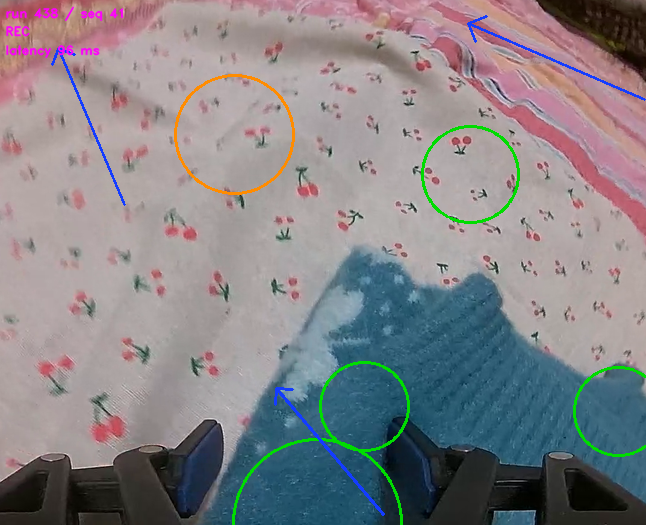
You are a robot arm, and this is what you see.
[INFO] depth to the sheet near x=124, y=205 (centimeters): 20.8
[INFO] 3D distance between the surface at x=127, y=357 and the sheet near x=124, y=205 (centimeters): 8.9
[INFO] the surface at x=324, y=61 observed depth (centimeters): 30.2
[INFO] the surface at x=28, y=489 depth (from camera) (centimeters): 6.2
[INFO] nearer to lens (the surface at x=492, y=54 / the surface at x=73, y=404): surface at x=73, y=404
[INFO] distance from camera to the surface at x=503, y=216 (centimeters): 27.3
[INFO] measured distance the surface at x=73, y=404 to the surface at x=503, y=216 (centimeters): 25.9
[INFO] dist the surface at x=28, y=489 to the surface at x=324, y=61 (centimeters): 30.9
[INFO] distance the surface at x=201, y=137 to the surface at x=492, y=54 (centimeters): 37.4
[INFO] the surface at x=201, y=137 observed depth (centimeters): 24.9
